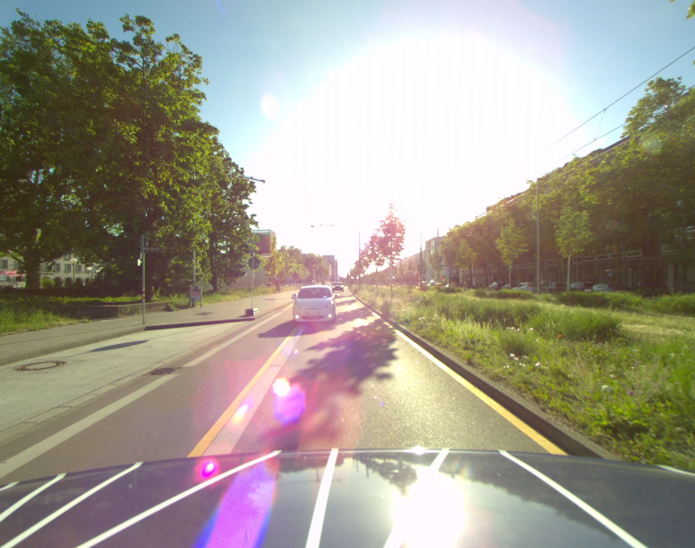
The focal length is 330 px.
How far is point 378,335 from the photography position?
980 cm

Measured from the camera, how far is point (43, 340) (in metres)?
8.79

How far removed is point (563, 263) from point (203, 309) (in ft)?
198

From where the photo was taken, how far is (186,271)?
64.3ft

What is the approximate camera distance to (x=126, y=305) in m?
15.9

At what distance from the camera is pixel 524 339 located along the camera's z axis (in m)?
8.11

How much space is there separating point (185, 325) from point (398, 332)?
8.11 meters

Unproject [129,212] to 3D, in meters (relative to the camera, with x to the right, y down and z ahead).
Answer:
(-9.37, -2.62, 13.70)

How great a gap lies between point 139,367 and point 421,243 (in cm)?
5043

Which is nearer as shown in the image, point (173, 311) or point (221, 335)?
point (221, 335)

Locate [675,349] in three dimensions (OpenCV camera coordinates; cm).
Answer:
(509, 118, 526)

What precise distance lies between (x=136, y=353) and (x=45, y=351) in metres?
1.95

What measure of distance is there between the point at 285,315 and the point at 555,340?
497 inches

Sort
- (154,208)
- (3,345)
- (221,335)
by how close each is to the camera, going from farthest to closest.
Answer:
(154,208) > (221,335) > (3,345)

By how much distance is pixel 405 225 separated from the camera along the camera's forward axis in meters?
20.3

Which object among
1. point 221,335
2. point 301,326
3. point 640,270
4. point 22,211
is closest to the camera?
point 221,335

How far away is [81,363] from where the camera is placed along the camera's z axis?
701 cm

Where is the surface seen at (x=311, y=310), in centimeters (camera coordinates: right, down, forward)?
(-137, 134, 1198)

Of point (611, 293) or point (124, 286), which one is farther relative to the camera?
point (124, 286)

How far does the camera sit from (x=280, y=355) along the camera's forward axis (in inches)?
301

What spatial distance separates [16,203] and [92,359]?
1916 centimetres

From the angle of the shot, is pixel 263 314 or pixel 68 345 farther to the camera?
pixel 263 314

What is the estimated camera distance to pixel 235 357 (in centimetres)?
770
